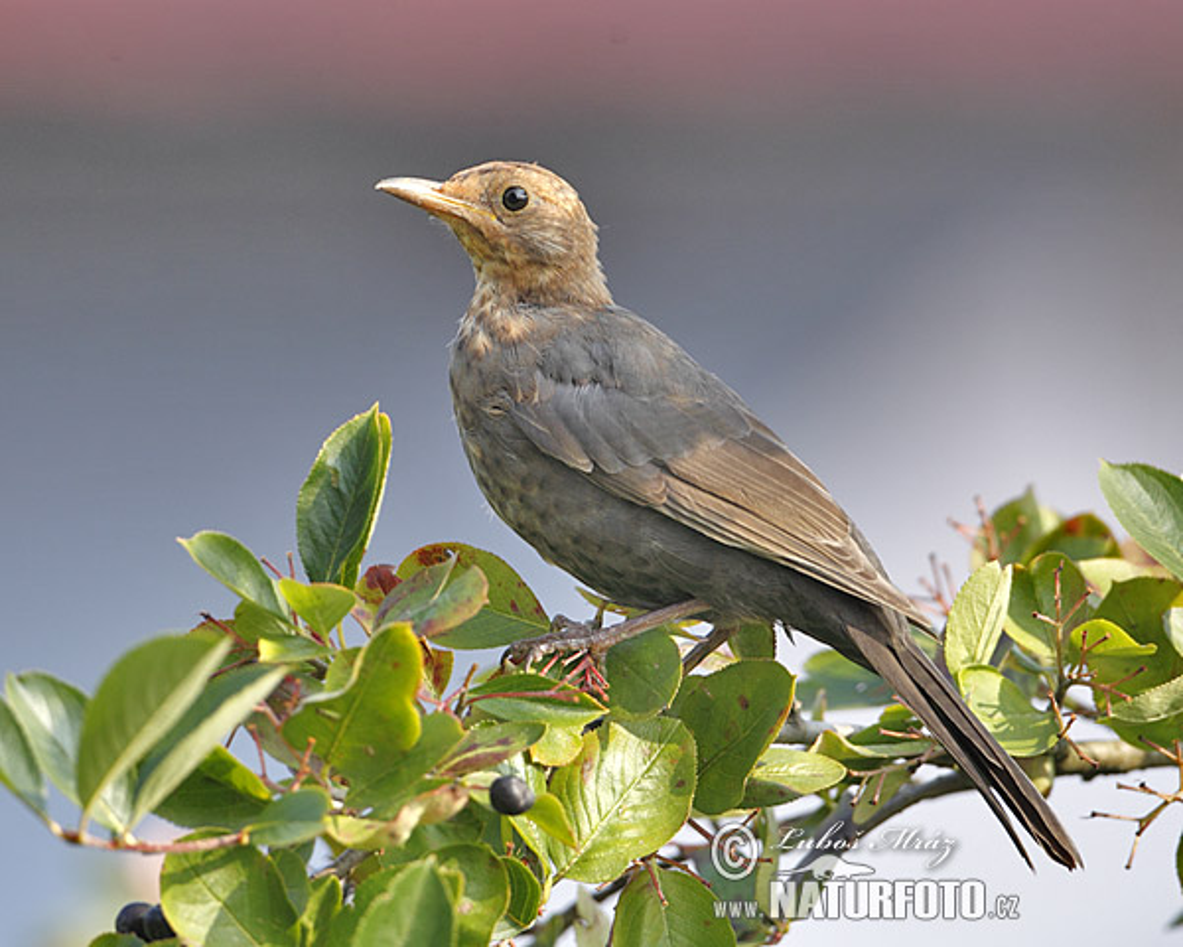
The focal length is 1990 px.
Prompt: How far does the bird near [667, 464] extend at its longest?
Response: approx. 24 centimeters

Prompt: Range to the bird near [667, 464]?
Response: approx. 49 centimeters

